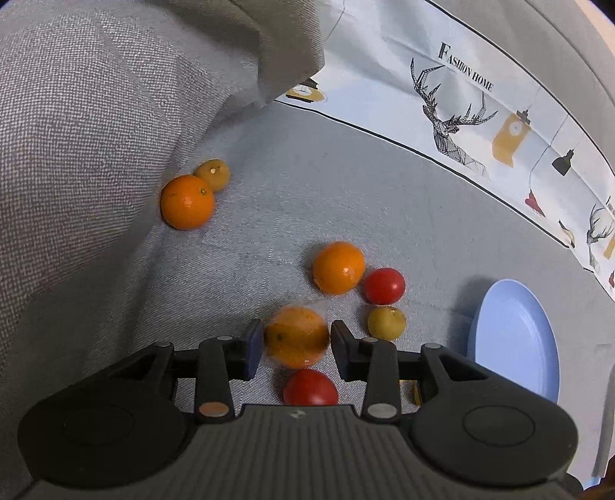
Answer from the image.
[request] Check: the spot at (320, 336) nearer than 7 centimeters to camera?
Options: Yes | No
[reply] No
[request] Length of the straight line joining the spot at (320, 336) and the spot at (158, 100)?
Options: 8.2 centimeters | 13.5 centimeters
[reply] 13.5 centimeters
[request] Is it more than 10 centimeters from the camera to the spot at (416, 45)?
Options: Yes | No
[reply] Yes
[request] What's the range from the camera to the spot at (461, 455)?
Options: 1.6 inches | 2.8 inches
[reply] 1.6 inches
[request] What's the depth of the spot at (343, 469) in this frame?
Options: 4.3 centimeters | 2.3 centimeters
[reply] 4.3 centimeters
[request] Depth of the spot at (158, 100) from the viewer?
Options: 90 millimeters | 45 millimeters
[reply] 90 millimeters
